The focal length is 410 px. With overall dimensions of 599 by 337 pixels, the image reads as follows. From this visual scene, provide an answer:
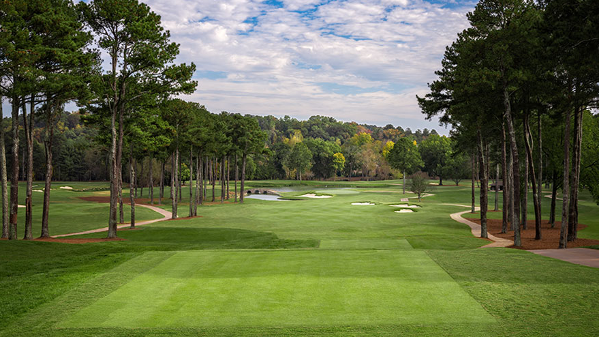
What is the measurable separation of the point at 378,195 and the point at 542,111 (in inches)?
1776

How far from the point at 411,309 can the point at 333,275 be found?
3.09 meters

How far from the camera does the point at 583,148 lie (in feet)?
105

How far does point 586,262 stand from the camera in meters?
14.2

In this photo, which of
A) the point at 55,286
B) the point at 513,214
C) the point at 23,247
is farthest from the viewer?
the point at 513,214

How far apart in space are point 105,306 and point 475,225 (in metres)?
31.3

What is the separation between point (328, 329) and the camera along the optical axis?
728cm

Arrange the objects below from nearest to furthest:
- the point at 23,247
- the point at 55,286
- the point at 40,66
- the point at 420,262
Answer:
1. the point at 55,286
2. the point at 420,262
3. the point at 23,247
4. the point at 40,66

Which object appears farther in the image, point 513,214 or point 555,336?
point 513,214

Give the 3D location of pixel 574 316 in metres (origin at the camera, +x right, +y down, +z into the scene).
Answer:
(5.30, 2.85, 7.89)

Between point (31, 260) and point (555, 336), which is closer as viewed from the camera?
point (555, 336)

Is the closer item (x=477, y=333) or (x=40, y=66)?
(x=477, y=333)

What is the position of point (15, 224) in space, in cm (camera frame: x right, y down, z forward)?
(-1553, 307, 2223)

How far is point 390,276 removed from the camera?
35.6 feet

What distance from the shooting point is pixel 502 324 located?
7.49 metres

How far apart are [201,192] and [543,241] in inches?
2014

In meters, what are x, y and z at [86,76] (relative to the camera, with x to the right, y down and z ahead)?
(-11.95, -5.17, 22.85)

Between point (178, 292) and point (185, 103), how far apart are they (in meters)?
30.1

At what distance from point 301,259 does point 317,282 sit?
3180mm

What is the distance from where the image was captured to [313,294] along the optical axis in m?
9.28

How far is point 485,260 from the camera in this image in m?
13.1

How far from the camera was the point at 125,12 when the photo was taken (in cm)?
2350

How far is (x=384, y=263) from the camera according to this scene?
12520 mm
